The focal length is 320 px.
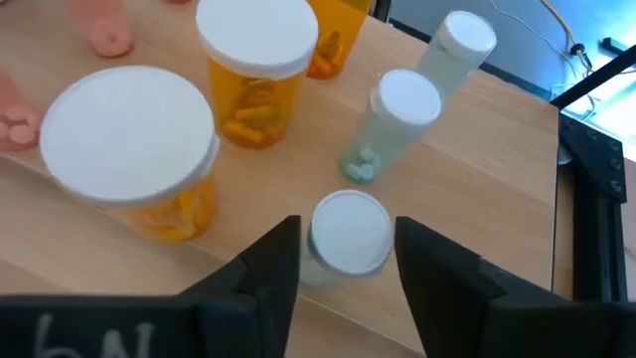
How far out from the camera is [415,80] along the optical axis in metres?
0.13

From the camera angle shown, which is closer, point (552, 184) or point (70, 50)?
point (70, 50)

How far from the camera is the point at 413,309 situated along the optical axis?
9.4 centimetres

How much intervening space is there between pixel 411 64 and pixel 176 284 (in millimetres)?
203

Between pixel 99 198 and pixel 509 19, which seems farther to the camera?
pixel 509 19

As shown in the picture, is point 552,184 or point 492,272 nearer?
point 492,272

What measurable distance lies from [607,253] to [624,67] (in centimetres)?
12.0

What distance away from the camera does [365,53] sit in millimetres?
217

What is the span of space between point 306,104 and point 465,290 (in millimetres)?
145

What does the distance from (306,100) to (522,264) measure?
0.15 meters

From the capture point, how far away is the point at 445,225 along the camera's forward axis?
0.17 meters

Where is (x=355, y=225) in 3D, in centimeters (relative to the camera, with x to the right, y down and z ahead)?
(1.3, 1.6, 10.4)

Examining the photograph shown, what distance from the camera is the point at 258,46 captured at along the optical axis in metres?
0.12

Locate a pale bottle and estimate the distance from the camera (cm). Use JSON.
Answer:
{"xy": [348, 234], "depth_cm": 10.3}

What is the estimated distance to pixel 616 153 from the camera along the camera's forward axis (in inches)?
9.96

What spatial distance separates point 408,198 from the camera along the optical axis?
0.18 m

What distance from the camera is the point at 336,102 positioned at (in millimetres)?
195

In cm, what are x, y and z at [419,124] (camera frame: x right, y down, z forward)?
(3.9, -2.0, 12.2)
